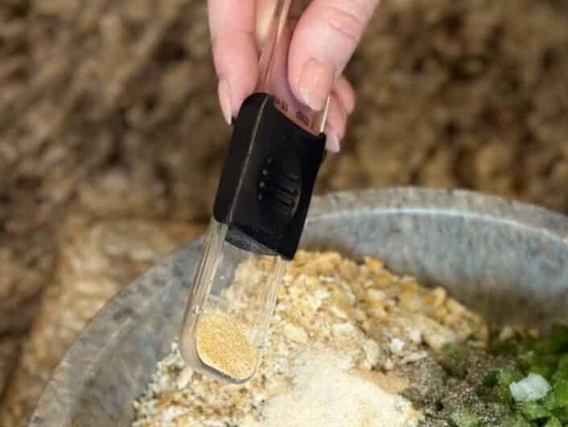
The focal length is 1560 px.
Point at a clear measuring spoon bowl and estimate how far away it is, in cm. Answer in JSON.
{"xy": [229, 308], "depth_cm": 52.1}
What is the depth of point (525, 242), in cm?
58.6
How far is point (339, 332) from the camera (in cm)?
54.8
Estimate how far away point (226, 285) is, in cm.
51.5
